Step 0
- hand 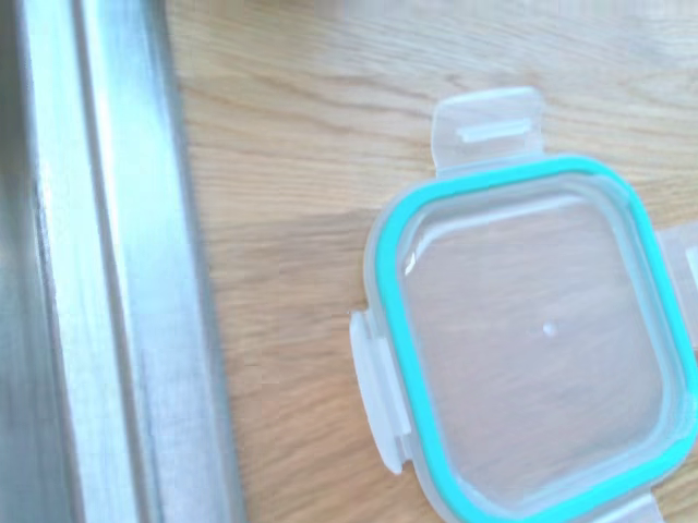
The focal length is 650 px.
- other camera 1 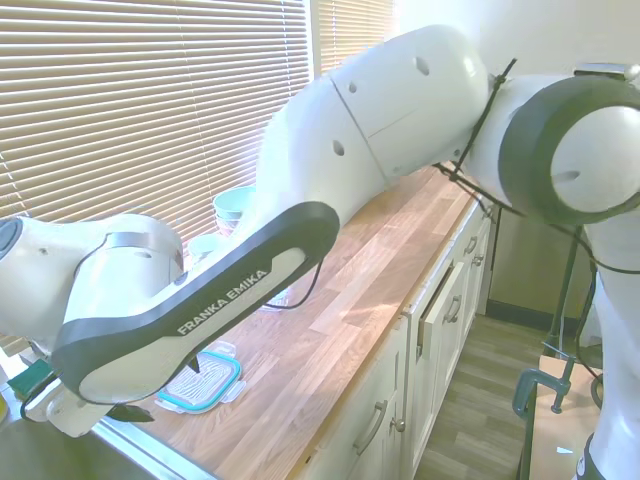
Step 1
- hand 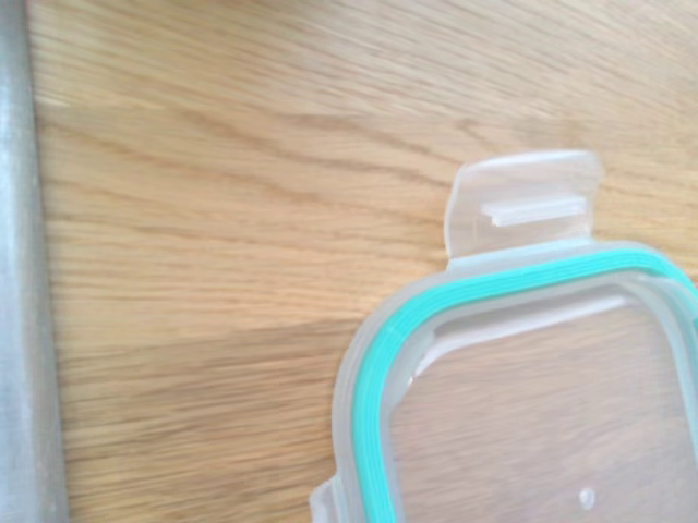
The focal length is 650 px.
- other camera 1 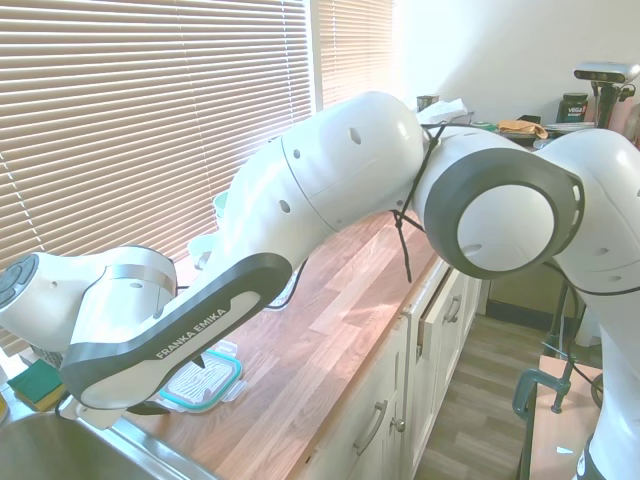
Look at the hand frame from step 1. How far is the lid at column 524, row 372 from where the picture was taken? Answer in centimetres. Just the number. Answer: 17.7
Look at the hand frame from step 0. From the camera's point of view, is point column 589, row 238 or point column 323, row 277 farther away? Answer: point column 589, row 238
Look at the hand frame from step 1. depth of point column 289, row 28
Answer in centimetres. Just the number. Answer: 16.0
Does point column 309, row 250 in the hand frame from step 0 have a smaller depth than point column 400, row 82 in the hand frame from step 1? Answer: Nope.
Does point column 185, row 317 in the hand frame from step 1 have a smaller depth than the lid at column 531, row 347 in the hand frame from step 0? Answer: Yep.
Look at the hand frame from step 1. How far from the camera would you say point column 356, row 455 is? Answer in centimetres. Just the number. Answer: 15.2
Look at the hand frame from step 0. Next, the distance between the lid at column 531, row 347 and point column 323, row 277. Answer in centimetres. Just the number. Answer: 8.4
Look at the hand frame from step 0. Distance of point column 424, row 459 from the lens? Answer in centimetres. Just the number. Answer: 21.4
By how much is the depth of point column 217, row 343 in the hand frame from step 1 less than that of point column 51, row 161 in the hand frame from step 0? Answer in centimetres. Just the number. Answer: 5.2
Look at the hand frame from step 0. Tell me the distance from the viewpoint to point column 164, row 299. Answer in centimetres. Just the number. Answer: 19.5
